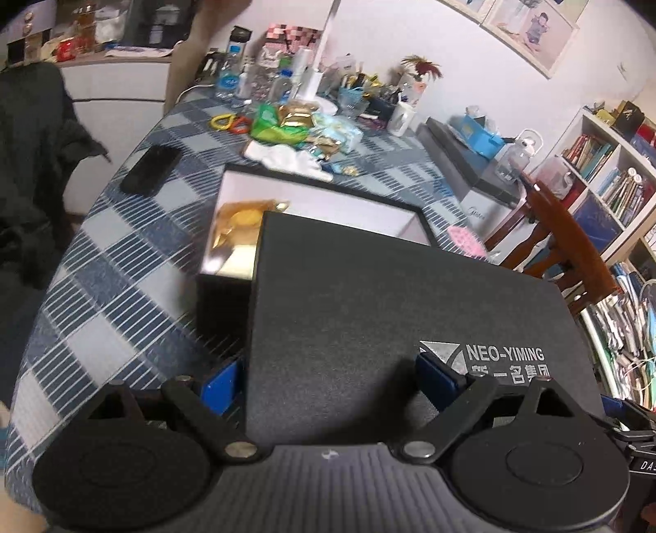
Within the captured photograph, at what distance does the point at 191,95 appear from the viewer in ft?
2.405

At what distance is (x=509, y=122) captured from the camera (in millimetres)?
1248

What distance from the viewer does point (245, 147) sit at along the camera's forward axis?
58.8 centimetres

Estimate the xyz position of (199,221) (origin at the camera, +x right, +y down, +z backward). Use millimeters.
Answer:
(-206, -105, -450)

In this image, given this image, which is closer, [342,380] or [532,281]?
[342,380]

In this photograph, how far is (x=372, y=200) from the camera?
45.8 centimetres

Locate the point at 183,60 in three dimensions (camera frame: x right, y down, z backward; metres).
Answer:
(-0.488, -0.762, -0.726)

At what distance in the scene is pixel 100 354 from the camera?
275 millimetres

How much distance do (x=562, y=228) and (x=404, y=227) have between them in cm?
63.8

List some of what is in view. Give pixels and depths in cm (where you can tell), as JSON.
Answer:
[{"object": "large black box lid", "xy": [389, 310], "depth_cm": 16.4}, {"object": "open black box", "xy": [312, 209]}, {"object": "gold-wrapped packet", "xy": [238, 229], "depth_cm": 36.2}, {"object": "black phone", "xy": [150, 170], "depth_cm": 46.5}, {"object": "white glove", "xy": [286, 156], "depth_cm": 62.8}]

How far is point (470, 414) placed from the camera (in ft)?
0.230

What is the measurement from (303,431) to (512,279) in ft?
0.705

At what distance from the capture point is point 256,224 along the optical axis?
1.223 feet

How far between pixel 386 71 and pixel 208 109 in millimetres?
834

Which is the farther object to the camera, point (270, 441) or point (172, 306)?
point (172, 306)

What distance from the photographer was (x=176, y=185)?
0.479 metres

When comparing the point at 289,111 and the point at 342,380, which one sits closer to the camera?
the point at 342,380
